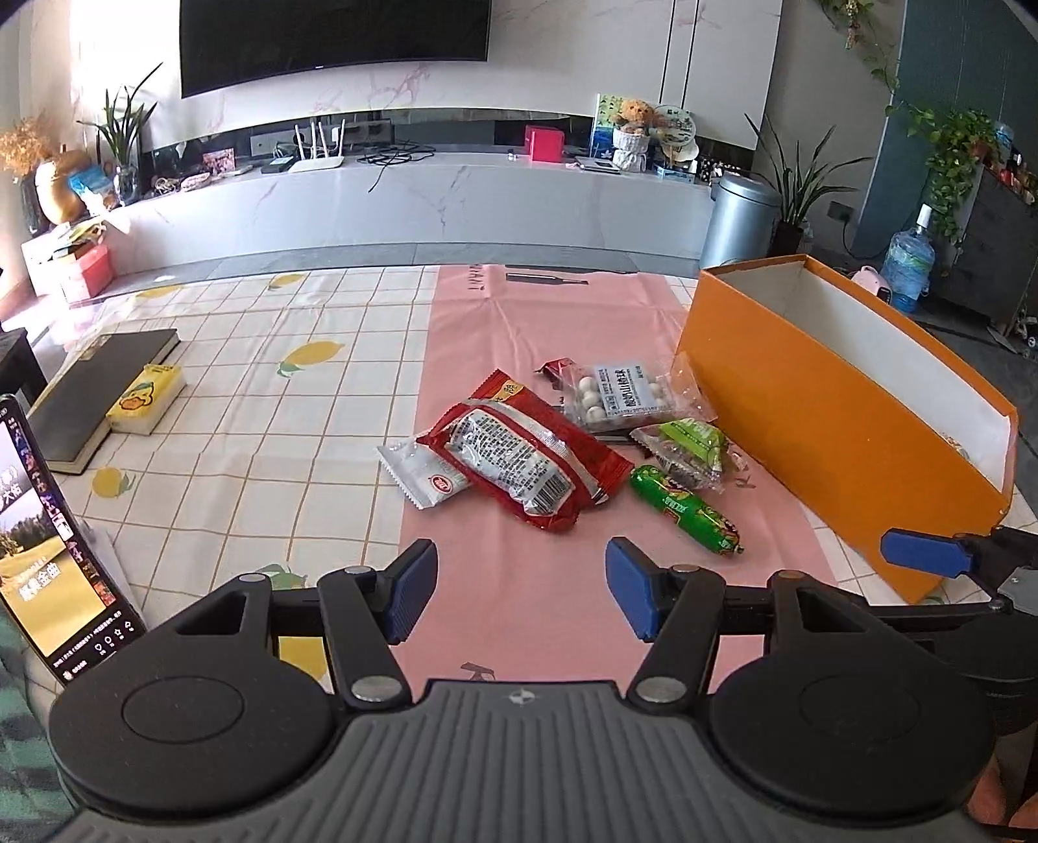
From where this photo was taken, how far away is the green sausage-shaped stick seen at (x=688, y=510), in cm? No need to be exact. 29 cm
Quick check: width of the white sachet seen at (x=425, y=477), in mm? 33 mm
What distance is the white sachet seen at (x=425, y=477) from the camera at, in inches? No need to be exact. 12 in
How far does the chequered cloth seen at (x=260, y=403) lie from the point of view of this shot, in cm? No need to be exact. 36 cm
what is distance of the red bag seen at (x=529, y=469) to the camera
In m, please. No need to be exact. 0.29 m
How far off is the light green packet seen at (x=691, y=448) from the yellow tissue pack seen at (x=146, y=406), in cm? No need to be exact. 43 cm
